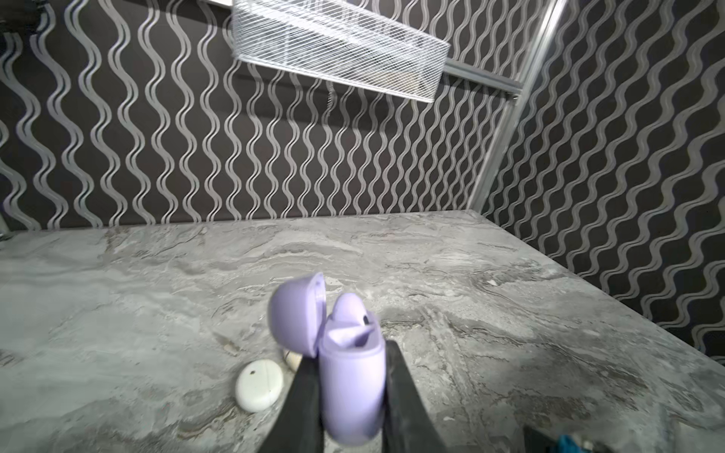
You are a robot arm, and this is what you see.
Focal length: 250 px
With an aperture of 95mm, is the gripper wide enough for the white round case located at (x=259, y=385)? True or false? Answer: True
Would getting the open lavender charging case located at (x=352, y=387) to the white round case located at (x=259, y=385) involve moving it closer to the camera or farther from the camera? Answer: Farther
